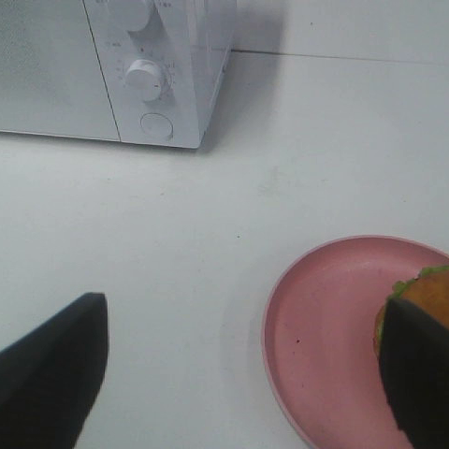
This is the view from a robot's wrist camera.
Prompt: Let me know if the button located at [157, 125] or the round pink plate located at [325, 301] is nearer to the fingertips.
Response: the round pink plate

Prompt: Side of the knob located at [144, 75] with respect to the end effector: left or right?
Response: left

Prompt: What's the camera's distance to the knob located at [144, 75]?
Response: 44.9 cm

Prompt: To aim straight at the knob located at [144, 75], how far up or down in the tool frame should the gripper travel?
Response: up: 3.0 cm

